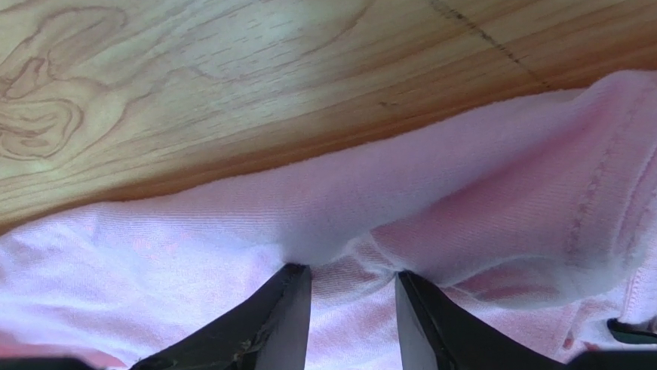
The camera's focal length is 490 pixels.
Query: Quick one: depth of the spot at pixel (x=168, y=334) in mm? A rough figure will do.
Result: 209mm.
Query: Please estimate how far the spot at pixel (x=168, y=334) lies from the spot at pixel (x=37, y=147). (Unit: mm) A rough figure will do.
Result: 99mm.
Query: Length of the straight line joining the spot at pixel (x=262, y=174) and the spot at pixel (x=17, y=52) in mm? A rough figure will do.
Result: 63mm.
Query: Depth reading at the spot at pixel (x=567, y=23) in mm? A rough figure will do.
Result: 82mm.
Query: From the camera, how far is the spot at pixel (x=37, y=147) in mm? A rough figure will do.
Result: 146mm.
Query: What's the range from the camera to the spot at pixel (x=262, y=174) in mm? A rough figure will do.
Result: 128mm.
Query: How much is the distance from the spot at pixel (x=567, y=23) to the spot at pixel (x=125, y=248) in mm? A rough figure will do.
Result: 142mm.
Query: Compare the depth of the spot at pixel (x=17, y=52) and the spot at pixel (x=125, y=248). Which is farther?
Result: The spot at pixel (x=125, y=248).
